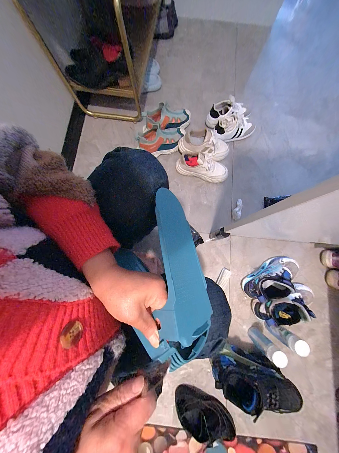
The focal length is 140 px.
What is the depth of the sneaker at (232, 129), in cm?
69.8
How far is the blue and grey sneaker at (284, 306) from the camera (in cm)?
53.8
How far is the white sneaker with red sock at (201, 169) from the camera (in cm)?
66.1
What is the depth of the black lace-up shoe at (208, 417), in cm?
50.4
